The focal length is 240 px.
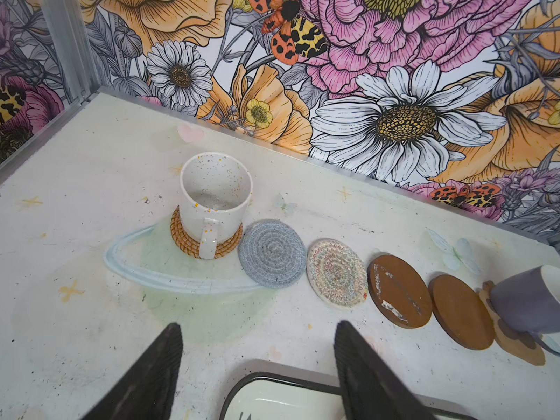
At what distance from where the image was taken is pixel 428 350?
37.5 cm

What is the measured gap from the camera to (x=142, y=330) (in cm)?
26.0

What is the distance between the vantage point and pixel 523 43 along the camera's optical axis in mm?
377

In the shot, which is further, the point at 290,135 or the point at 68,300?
the point at 290,135

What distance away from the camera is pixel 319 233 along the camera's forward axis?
0.423 meters

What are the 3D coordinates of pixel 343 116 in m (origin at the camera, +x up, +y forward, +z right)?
(0.177, 0.481, 0.126)

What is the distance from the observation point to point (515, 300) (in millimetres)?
429

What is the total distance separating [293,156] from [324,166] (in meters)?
0.076

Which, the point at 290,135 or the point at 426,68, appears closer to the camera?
the point at 426,68

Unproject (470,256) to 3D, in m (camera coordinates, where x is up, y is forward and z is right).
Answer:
(-0.088, 0.529, 0.392)

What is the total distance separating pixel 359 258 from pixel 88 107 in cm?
55.0

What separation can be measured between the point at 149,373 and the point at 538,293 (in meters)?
0.551

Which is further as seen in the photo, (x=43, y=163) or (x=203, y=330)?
(x=43, y=163)

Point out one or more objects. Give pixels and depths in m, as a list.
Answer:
- tan rattan coaster (183,240): 0.325 m

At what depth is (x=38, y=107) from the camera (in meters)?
0.375

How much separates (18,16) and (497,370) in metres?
0.872

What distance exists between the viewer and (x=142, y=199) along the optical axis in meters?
0.343

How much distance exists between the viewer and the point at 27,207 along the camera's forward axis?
0.282 m
